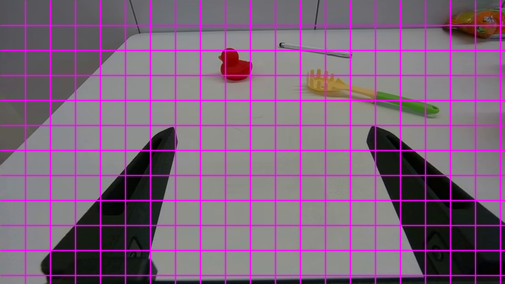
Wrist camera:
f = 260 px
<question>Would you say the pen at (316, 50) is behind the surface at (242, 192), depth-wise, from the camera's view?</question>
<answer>yes</answer>
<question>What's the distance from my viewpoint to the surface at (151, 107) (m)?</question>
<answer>about 0.348 m</answer>
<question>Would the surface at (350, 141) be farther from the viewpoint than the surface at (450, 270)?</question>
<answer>yes</answer>
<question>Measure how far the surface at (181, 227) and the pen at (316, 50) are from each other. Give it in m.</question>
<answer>about 0.417 m</answer>
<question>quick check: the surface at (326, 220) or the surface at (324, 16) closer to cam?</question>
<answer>the surface at (326, 220)</answer>
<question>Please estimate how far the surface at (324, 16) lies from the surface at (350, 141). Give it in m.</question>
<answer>about 0.401 m</answer>
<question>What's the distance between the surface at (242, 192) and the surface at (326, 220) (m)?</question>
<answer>about 0.078 m</answer>
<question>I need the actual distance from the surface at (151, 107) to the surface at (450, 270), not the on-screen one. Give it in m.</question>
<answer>about 0.352 m</answer>
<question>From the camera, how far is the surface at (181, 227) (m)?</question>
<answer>about 0.210 m</answer>
